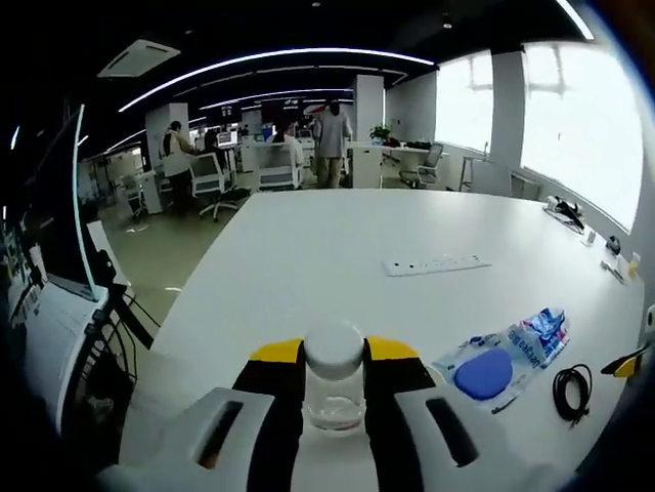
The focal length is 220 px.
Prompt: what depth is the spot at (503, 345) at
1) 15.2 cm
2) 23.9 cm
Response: 2

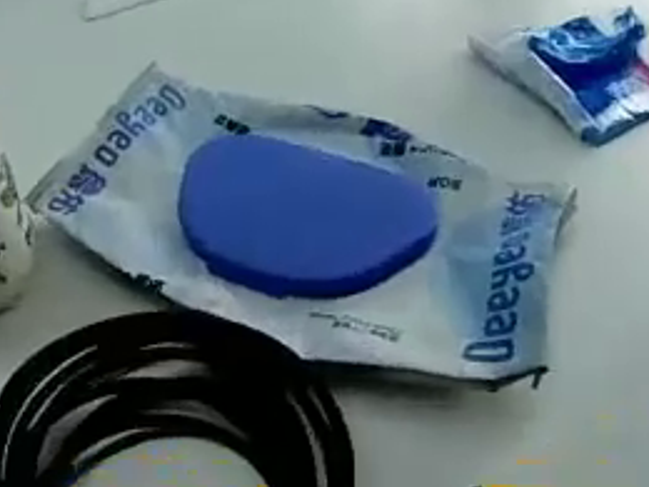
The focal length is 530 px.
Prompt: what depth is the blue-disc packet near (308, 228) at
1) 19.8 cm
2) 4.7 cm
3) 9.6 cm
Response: 1

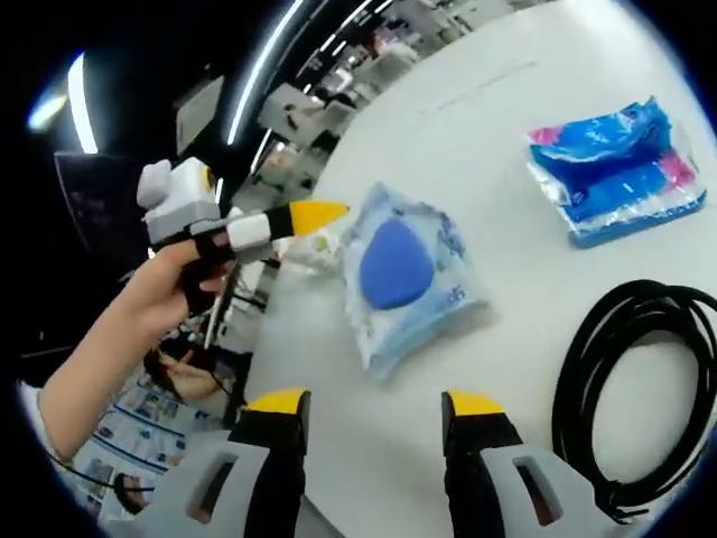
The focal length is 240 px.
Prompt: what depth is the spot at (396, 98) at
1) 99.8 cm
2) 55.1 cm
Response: 2

